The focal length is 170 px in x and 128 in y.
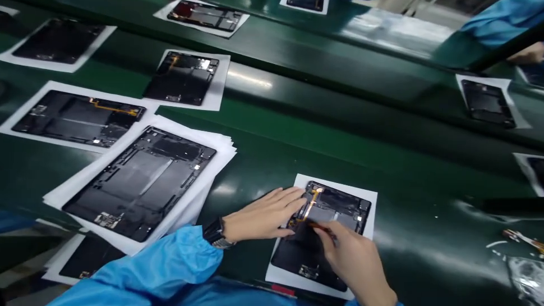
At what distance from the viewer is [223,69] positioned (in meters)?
0.523

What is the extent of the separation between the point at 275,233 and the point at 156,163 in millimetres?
279

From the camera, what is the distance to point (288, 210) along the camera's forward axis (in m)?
0.313

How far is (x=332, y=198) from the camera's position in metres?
0.404

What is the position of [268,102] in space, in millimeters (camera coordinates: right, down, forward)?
(-13, -184, 499)

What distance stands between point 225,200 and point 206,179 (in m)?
0.091

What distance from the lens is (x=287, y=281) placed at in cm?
31.4

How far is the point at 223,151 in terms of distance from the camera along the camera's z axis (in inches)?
13.48

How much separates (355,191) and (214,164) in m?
0.330

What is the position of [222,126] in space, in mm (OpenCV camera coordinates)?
(-124, -87, 427)

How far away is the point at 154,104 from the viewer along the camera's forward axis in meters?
0.425

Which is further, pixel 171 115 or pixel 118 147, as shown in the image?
pixel 171 115

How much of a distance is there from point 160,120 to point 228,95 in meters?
0.219

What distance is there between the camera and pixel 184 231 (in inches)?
10.63

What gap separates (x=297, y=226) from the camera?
0.361 metres

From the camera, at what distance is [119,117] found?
38.4 cm

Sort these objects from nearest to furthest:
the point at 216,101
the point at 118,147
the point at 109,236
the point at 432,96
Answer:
the point at 109,236 → the point at 118,147 → the point at 216,101 → the point at 432,96

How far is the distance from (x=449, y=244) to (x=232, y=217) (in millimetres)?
500

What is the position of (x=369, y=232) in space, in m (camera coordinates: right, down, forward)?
(0.206, 0.228, 0.387)

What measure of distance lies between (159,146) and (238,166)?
0.174 metres

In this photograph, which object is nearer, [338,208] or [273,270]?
[273,270]

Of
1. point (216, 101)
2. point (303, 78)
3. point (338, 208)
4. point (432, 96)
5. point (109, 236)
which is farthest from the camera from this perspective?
point (432, 96)

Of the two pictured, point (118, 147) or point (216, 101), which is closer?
point (118, 147)
